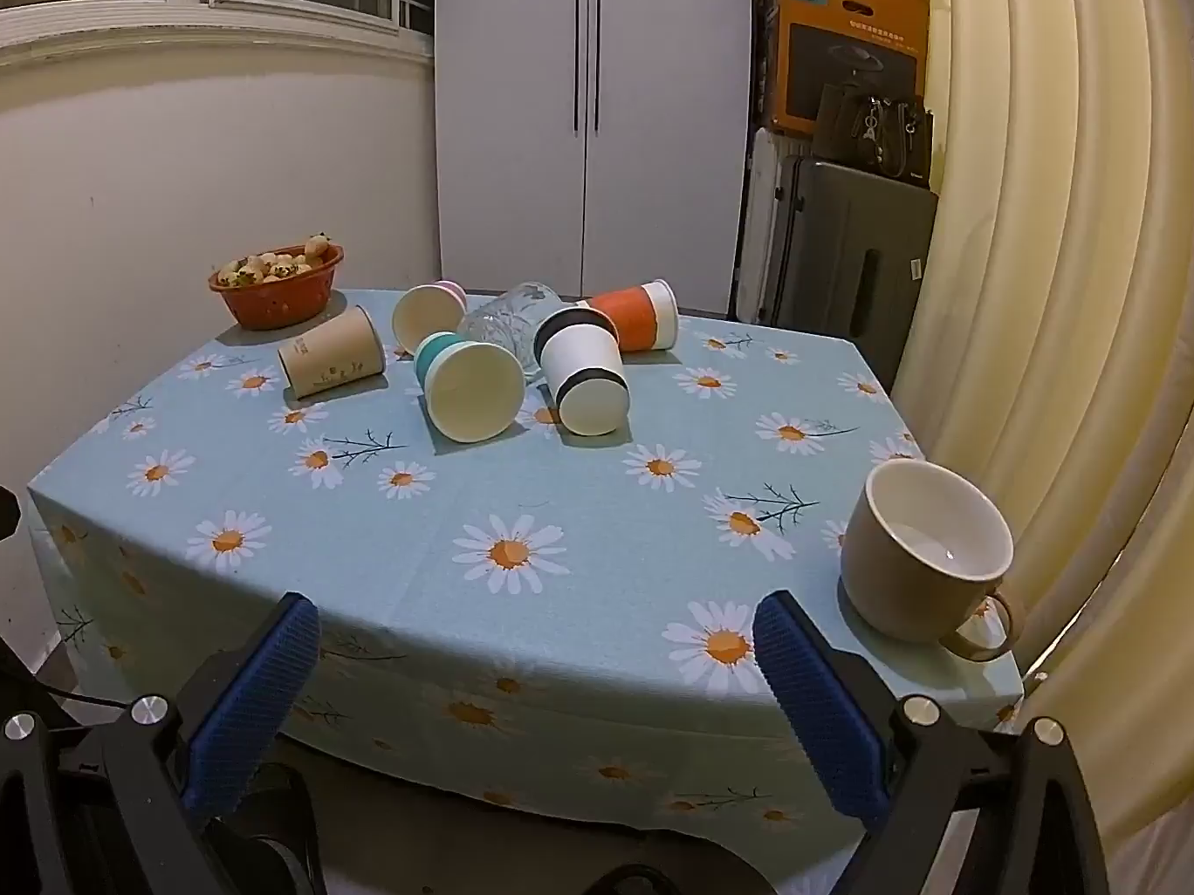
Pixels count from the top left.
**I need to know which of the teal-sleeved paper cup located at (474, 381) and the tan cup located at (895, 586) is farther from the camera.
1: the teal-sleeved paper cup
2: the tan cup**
1

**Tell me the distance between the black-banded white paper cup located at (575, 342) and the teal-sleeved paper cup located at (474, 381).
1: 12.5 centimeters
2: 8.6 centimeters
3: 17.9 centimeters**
2

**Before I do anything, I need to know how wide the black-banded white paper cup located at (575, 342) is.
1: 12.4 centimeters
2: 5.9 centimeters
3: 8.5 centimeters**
2

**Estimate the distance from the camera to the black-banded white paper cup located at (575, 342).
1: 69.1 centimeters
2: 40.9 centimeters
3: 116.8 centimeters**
2

